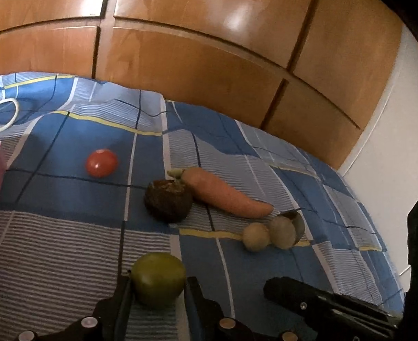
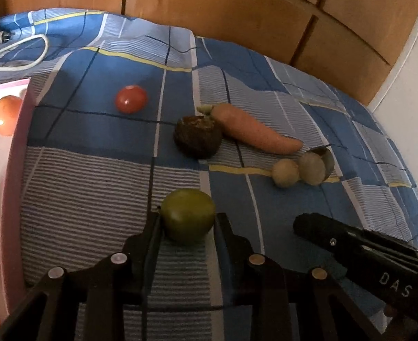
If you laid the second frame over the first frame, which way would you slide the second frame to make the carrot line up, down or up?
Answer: down
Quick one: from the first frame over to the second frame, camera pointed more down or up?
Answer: down
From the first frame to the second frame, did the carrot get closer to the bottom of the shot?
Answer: no
